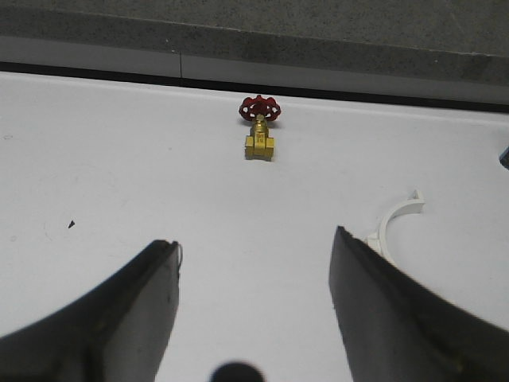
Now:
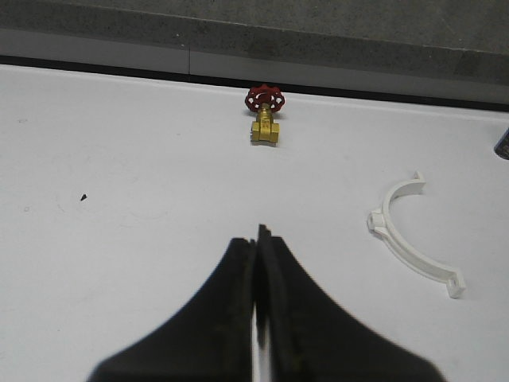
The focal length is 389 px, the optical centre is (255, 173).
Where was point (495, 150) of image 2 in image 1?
[501, 161]
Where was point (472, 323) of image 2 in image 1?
hidden
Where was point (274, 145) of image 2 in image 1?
[270, 159]
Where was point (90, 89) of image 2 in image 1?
[78, 98]
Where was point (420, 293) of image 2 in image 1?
hidden
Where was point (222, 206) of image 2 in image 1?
[213, 231]
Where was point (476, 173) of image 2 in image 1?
[479, 188]
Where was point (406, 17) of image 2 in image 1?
[413, 13]
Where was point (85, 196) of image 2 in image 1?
[73, 222]
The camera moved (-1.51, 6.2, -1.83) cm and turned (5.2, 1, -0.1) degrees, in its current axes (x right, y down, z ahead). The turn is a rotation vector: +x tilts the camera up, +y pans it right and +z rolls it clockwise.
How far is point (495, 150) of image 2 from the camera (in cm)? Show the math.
Match in image 1: (501, 161)
Lens distortion: small
With the camera's turn undone = (501, 161) rotated by (-5.2, -1, 0.1) degrees = (492, 197)
Shift in y = 197 - 150 = 47 px
Pixels from centre = 197 - 173 = 24 px
Depth = (focal length * move down - pixels from centre * move ahead) / shift = (389 * 6.2 - 24 * (-1.83)) / 47 = (2411.8 - (-43.92)) / 47 = 2455.72 / 47 = 52.2 cm
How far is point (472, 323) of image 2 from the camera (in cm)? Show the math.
Match in image 1: hidden, so can't triangulate
Estimated depth: about 35.2 cm
